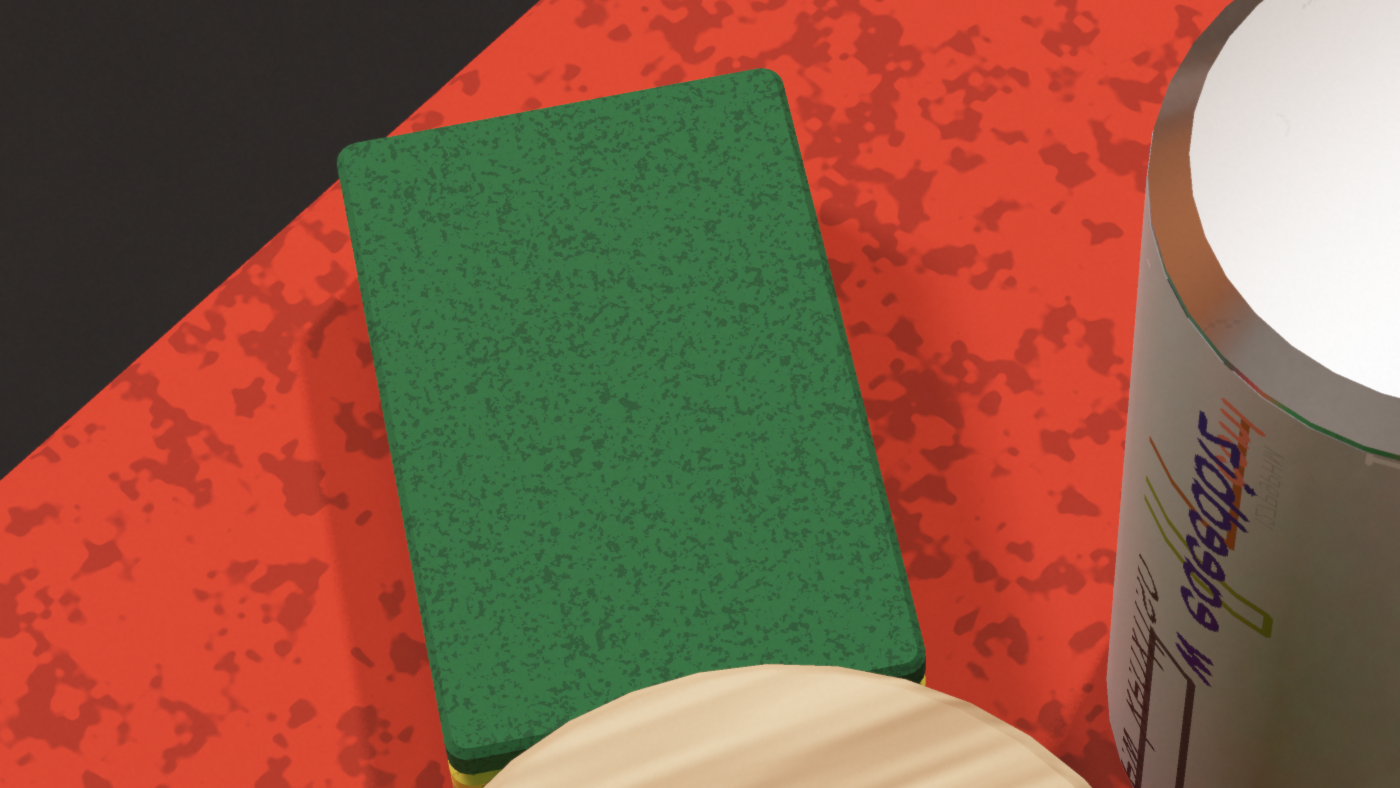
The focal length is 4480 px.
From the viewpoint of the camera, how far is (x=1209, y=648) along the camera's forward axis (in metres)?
0.495

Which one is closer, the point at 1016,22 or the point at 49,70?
the point at 1016,22

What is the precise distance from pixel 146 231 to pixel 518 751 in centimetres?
105.2

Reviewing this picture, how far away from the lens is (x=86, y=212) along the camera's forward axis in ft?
5.133

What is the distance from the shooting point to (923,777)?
0.442m

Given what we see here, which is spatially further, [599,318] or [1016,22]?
[1016,22]

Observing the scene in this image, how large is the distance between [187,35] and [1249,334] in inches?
46.78

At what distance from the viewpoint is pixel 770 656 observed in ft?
1.739

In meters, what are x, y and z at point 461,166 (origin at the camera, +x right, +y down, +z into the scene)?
(-0.030, -0.029, 0.567)

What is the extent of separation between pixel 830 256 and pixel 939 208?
1.6 centimetres

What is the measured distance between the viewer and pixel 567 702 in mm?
528

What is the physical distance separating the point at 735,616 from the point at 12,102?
43.04 inches

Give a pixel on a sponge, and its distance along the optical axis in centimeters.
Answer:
[619, 407], 54.8 centimeters

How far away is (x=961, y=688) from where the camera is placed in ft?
1.835

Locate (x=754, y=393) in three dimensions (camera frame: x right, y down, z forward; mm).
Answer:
(7, 0, 549)

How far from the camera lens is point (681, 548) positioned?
53.8 cm

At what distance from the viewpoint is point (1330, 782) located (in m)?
0.502

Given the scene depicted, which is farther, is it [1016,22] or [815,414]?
[1016,22]
